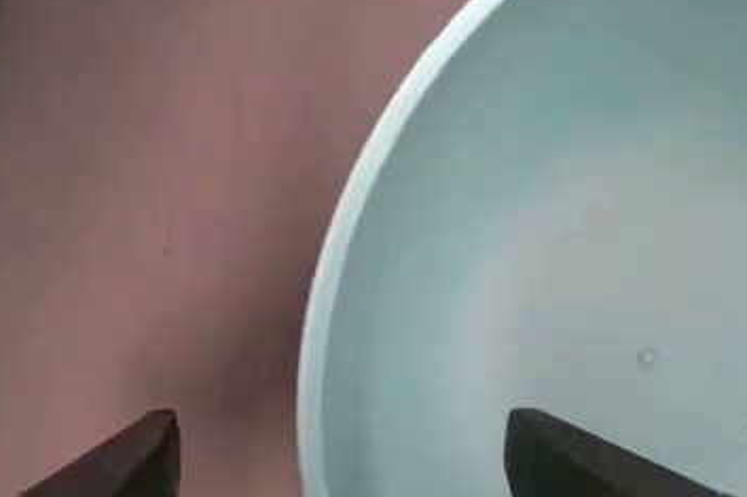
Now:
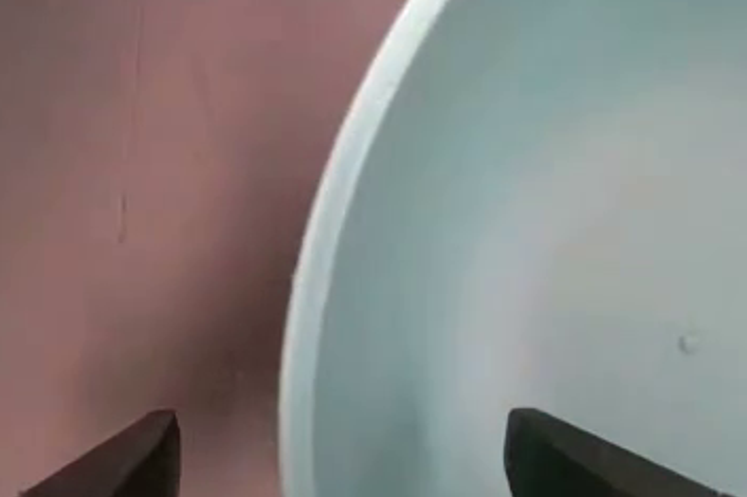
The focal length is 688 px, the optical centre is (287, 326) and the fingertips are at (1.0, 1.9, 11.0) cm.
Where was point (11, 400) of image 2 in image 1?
[64, 392]
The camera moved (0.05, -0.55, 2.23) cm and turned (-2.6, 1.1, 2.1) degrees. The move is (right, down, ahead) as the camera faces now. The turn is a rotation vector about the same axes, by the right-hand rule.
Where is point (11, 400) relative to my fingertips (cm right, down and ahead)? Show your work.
Same point in image 1: (64, 392)
Lens distortion: small
Without the rotation = (64, 392) rotated by (2.6, -1.1, -2.1) degrees = (52, 369)
Disparity in x = 52 - 11 = 41 px
Pixels from centre = 52 - 287 = -235 px
Depth = (focal length · move right - pixels from centre · move ahead) / disparity = (688 · 0.05 - (-235) · 2.23) / 41 = (34.4 - (-524.05)) / 41 = 558.45 / 41 = 13.6 cm
Right of the camera = (x - centre x) · depth / focal length = (11 - 287) · 13.6 / 688 = -5.5 cm
Down from the camera = (y - centre y) · depth / focal length = (400 - 326) · 13.6 / 688 = 1.5 cm
From the fingertips = (right, down, depth) - fingertips = (-5.5, 1.5, 13.6) - (1.0, 1.9, 11.0) = (-6.5, -0.4, 2.6) cm
Between the fingers? no
